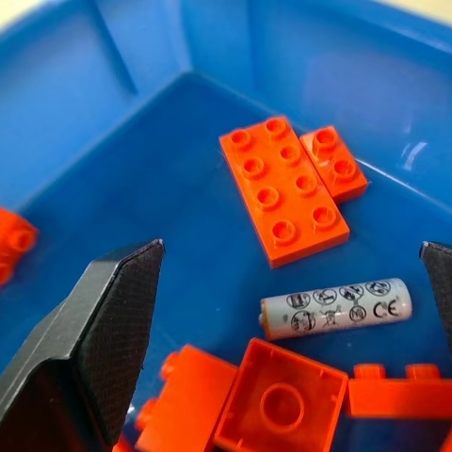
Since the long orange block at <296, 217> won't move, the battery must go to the left in the image to meet it.
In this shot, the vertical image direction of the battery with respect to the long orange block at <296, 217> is down.
